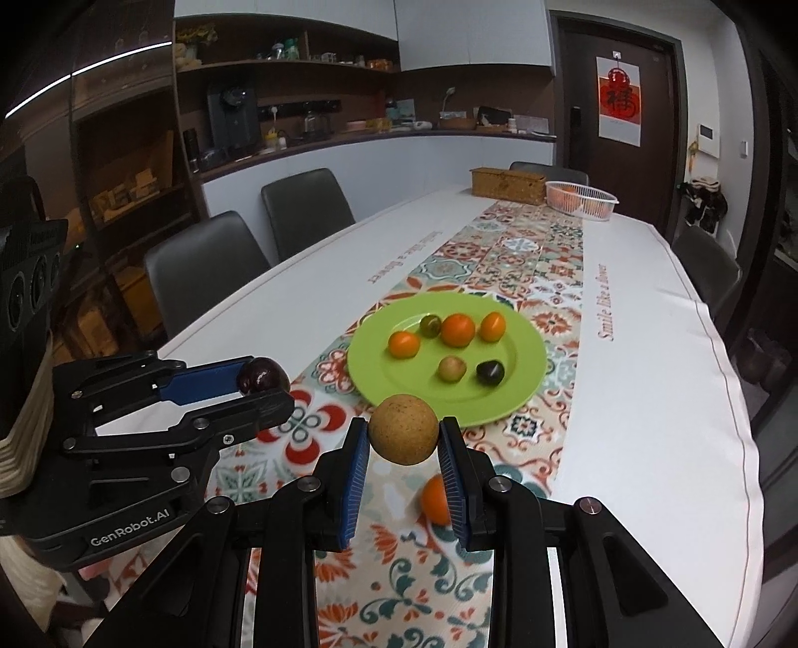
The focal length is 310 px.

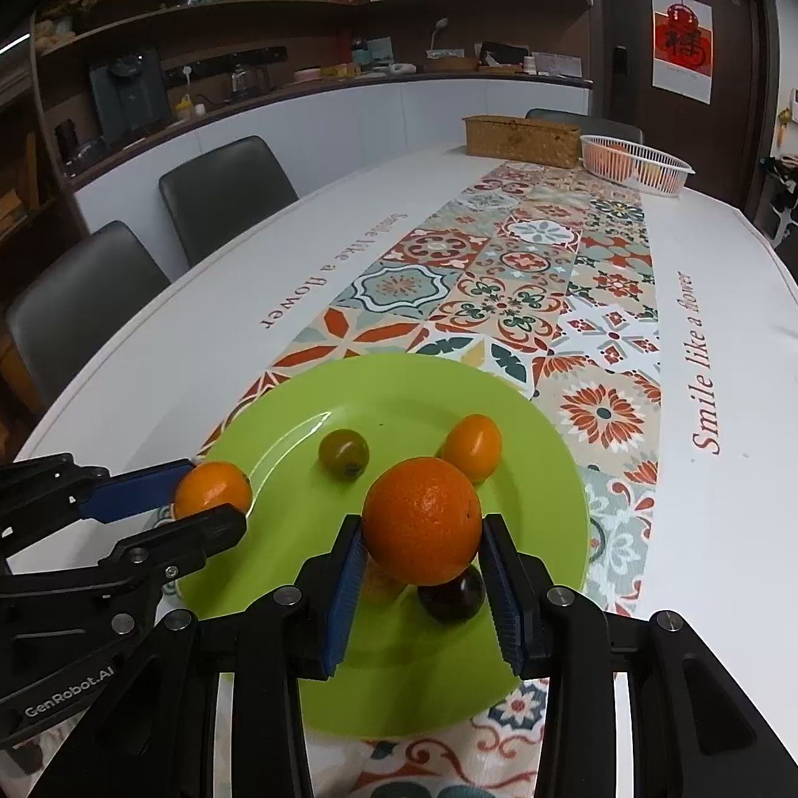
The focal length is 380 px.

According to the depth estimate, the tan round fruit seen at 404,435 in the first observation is 10.5 centimeters from the camera.
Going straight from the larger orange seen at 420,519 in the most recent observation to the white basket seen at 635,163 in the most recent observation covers 80.2 centimeters.
